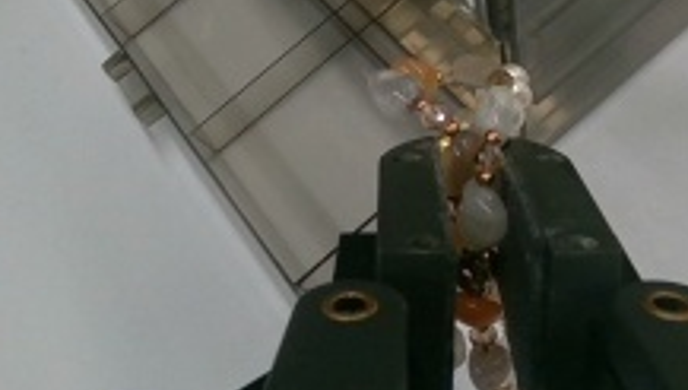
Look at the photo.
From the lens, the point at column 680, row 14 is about 20 centimeters away.
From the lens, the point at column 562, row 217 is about 8 centimeters away.
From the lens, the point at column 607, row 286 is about 8 centimeters away.
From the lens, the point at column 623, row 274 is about 8 centimeters away.
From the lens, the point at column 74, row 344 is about 25 centimeters away.
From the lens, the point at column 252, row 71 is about 26 centimeters away.
